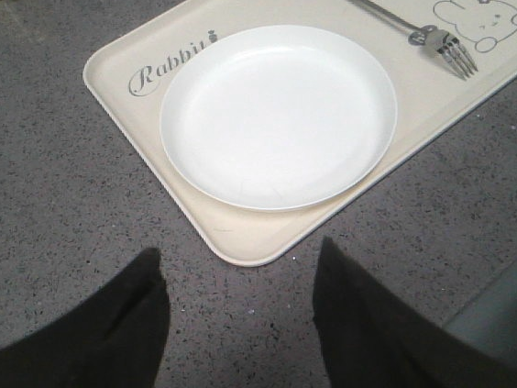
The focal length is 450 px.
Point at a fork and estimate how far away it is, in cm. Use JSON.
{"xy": [432, 37], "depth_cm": 38.4}
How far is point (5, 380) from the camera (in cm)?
6.3
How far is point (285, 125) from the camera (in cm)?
35.8
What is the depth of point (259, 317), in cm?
28.5
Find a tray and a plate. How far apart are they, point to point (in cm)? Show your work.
Tray: at (491, 11), depth ≈ 39.6 cm
Plate: at (279, 115), depth ≈ 36.4 cm
Offset across the image ≈ 21.0 cm
Depth offset = 39.6 - 36.4 = 3.2 cm
Total distance = √(offset across the image² + depth offset²) = √(21.0² + 3.2²) = 21.2 cm
